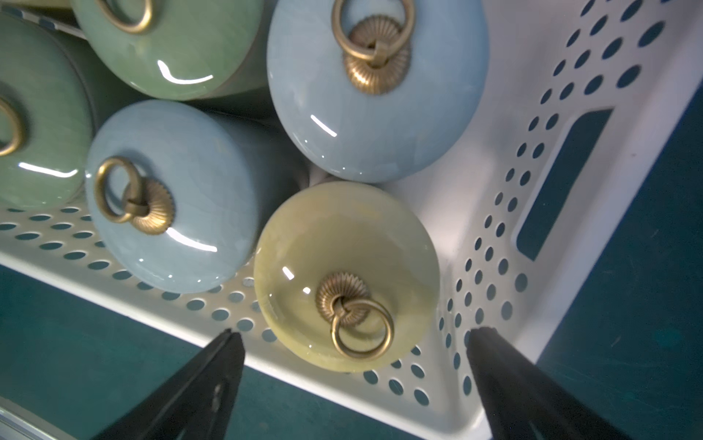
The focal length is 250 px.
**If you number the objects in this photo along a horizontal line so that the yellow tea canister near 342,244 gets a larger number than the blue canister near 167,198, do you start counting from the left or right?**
left

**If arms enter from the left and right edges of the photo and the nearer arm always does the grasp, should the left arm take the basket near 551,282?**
no

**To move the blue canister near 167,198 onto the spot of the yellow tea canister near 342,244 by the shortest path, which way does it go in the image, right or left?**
right

